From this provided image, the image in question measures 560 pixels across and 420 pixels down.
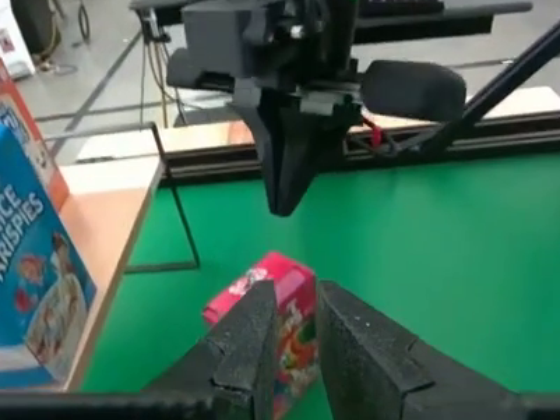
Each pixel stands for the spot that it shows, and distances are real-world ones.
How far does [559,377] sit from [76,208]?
16.14 inches

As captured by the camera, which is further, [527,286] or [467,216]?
[467,216]

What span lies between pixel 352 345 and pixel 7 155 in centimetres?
20.5

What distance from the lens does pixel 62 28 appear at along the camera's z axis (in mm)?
4332

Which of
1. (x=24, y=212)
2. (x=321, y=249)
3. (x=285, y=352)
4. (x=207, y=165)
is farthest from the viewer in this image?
(x=207, y=165)

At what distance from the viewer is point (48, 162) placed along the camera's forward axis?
35.4 cm

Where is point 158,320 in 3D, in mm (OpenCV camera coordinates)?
(-125, 113, 453)

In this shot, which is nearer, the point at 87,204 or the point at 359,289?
the point at 87,204

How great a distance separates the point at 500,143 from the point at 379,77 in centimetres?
44.3

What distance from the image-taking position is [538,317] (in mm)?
407

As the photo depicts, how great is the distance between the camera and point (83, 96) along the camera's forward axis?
310.5 cm

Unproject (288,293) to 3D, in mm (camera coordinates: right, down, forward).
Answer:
(5, 56, 300)

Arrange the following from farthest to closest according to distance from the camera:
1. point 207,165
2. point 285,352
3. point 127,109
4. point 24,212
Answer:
point 127,109 > point 207,165 > point 285,352 > point 24,212

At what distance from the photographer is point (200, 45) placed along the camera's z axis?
0.767 feet

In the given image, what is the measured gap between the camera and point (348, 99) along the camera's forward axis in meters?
0.259

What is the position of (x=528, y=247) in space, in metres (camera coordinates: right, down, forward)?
(0.253, 0.039, 0.473)

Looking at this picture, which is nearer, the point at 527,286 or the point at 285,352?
the point at 285,352

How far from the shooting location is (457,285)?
1.459ft

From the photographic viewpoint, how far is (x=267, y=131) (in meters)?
0.280

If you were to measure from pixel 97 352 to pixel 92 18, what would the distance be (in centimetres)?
507.8

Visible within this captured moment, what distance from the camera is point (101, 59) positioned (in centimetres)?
363.5

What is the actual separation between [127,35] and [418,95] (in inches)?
171.95

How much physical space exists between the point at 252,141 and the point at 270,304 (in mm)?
625
